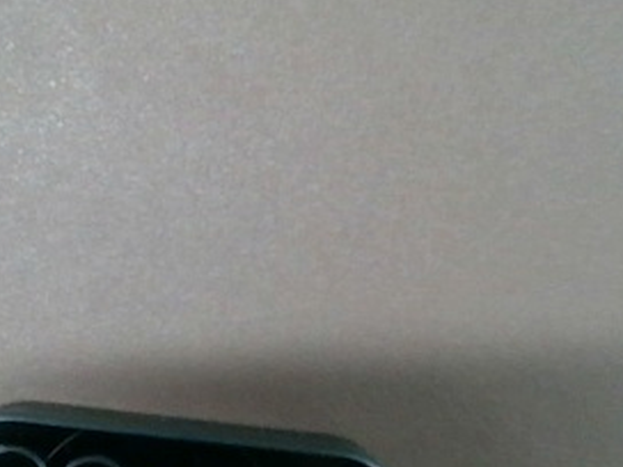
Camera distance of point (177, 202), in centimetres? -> Roughly 15.5 cm from the viewpoint.
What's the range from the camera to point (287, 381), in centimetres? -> Looks like 15.6 cm.
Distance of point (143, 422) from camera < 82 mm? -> No
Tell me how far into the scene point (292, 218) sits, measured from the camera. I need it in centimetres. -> Roughly 15.8 cm from the viewpoint.
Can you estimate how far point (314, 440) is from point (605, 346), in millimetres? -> Best guess: 55 mm.
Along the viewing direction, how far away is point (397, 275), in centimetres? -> 16.0 cm, roughly.
